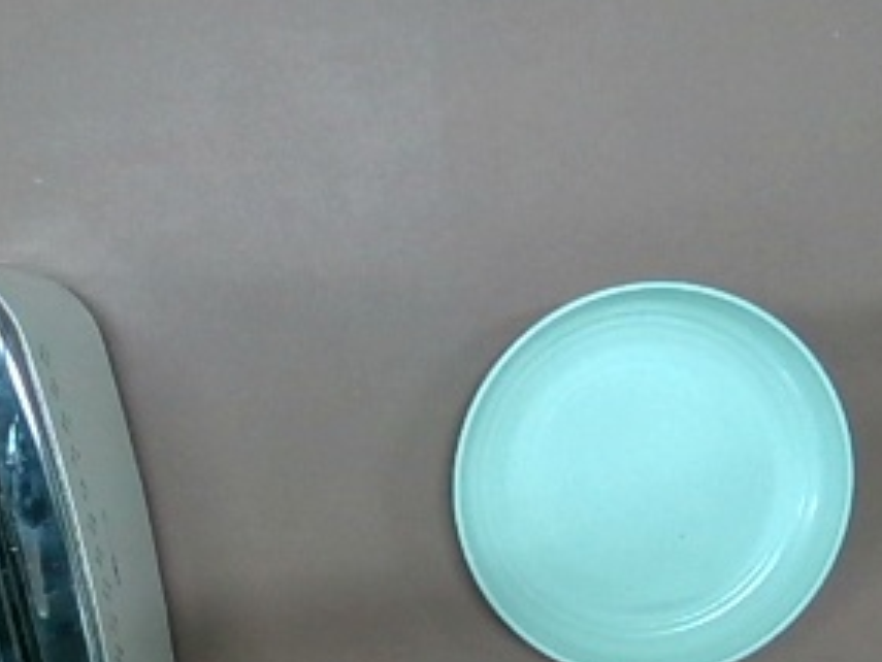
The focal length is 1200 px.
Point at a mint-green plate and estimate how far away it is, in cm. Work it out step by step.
Position in the image: (654, 443)
Endpoints: (456, 481), (852, 481)
Span in pixels = 852 - 456 = 396 px
Physical span ≈ 19.7 cm
Distance = focal length * physical span / span in pixels = 1200 * 19.7 / 396 = 59.7 cm
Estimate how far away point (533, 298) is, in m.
0.60
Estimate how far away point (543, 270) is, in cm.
59.9
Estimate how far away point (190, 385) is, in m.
0.60
